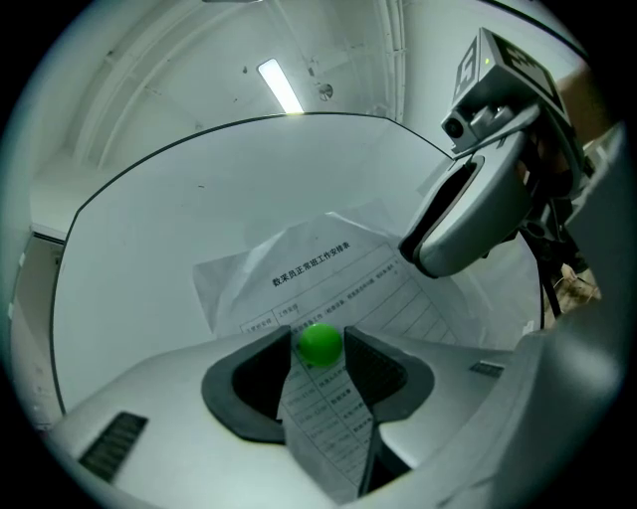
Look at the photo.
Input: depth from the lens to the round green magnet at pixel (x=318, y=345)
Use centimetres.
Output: Around 9.3 centimetres.
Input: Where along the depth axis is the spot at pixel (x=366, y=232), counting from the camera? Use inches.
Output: Around 5.9 inches.
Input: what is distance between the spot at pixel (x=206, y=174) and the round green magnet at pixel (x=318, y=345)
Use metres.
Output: Around 0.254 metres.
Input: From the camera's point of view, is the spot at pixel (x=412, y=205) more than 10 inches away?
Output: No.
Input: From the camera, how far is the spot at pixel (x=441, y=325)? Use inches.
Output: Around 4.4 inches.
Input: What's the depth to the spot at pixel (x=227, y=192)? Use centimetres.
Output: Around 15.9 centimetres.
